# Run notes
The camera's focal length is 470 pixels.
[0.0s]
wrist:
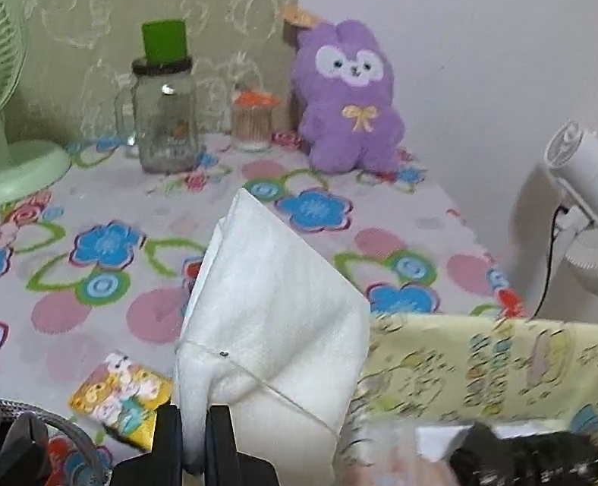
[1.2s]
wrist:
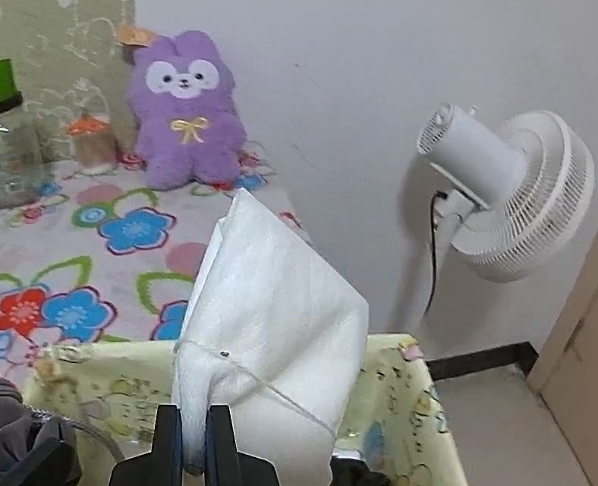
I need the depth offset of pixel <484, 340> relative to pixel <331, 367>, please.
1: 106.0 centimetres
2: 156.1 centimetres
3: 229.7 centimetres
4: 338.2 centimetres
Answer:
1: 106.0 centimetres
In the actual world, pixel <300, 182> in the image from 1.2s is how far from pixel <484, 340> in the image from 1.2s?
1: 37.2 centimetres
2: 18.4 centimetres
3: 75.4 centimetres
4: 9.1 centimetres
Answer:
3: 75.4 centimetres
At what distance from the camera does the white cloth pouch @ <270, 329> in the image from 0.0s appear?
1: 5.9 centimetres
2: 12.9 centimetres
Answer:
2: 12.9 centimetres
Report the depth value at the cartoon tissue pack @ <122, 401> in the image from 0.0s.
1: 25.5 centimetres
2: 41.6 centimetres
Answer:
1: 25.5 centimetres
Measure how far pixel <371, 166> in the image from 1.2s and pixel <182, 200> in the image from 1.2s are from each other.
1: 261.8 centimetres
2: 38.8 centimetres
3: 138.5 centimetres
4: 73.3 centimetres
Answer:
2: 38.8 centimetres
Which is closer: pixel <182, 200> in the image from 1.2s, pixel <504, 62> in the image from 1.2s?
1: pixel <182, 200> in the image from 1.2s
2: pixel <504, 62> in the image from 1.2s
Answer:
1: pixel <182, 200> in the image from 1.2s
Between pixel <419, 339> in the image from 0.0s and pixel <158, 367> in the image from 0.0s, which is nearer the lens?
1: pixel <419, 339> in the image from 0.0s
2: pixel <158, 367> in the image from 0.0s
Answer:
1: pixel <419, 339> in the image from 0.0s
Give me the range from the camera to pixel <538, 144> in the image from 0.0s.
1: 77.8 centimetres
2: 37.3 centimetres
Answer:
1: 77.8 centimetres
